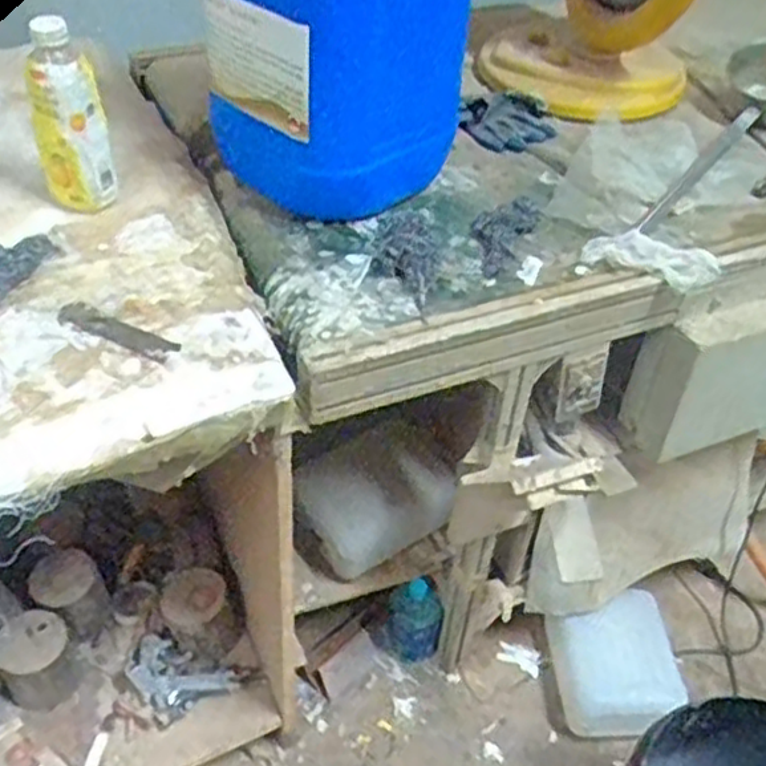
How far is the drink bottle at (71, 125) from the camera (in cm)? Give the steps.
Edges: (47, 14), (87, 212)
Physical size parallel to the image plane ≈ 24.0 cm
Size in pixels = √((87 - 47)² + (212 - 14)²) = 202 px
Focal length ≈ 850 px
Depth = focal length · physical size / size in pixels = 850 · 24.0 / 202 = 101.0 cm
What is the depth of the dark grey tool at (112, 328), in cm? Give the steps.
Edges: (61, 308), (172, 353)
Physical size parallel to the image plane ≈ 12.8 cm
Size in pixels = √((172 - 61)² + (353 - 308)²) = 120 px
Depth = focal length · physical size / size in pixels = 850 · 12.8 / 120 = 90.7 cm
